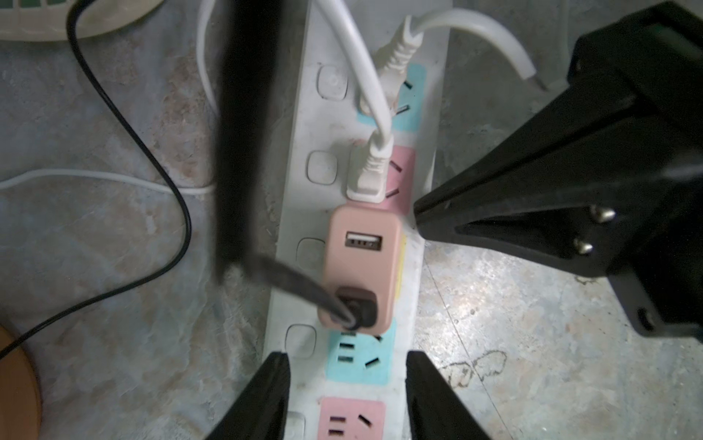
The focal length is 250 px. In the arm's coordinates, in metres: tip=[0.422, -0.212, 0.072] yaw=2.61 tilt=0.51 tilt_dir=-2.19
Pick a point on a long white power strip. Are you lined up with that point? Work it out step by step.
Long white power strip: pixel (340, 387)
Spot straight below the gripper: (345, 329)
Offset right in the picture ≈ -0.002 m
Offset up in the picture ≈ -0.028 m
Picture right, in the arm's axes = (cos(yaw), sin(yaw)) = (cos(2.61), sin(2.61)) = (-0.862, 0.507)
Picture up, in the arm's axes = (-sin(yaw), cos(yaw)) = (-0.507, -0.862)
Move = offset right × picture right + offset up × picture up = -0.002 × (-0.862, 0.507) + (-0.028) × (-0.507, -0.862) = (0.016, 0.023) m
New position = tip + move = (0.422, -0.212) + (0.016, 0.023) = (0.438, -0.189) m
Length of the move = √(0.016² + 0.023²) = 0.028 m
Lined up (within 0.02 m)? 0.028 ≥ 0.02, so no
